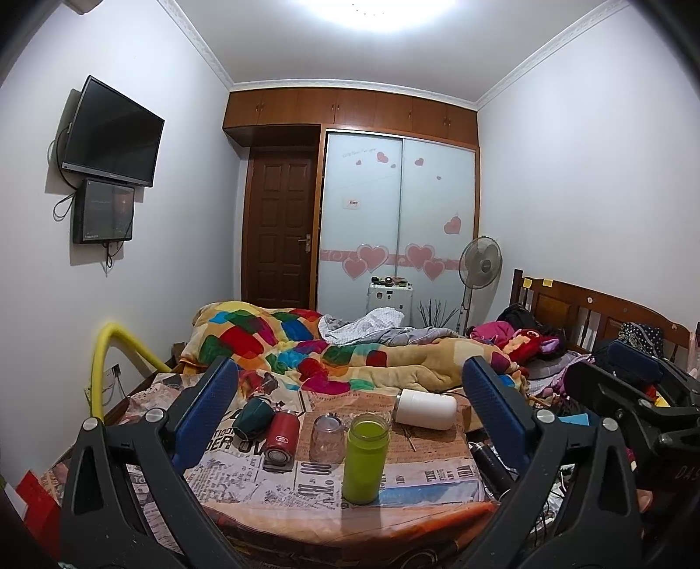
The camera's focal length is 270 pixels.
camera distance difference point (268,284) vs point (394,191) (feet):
2.4
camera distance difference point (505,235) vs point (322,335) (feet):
2.1
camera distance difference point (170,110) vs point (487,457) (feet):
2.7
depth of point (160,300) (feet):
5.0
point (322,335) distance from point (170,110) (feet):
5.9
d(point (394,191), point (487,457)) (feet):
7.4
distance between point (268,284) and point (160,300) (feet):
5.2
